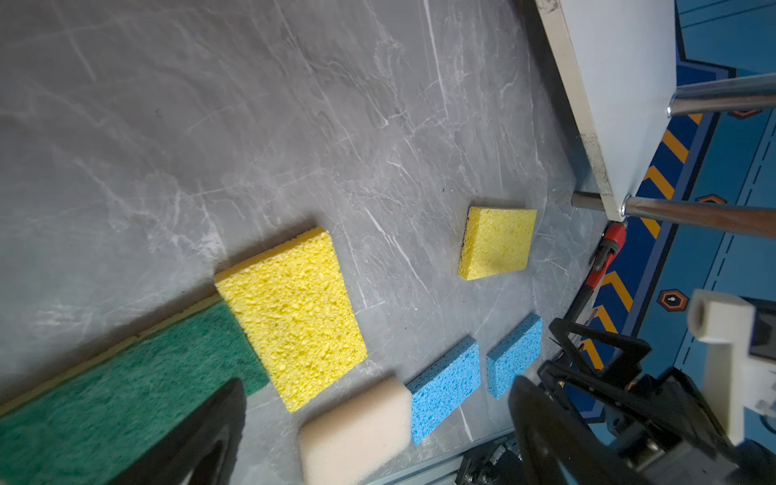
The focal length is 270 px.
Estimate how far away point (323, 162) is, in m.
0.196
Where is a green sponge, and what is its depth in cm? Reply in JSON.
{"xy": [79, 433], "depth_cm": 13.8}
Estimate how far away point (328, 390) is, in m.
0.246
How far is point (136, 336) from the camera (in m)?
0.155
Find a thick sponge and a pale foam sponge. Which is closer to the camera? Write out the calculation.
Thick sponge: pixel (499, 229), depth ~ 31.0 cm
Pale foam sponge: pixel (284, 294), depth ~ 18.4 cm
Comparison: 18.4 < 31.0
Closer to the camera: pale foam sponge
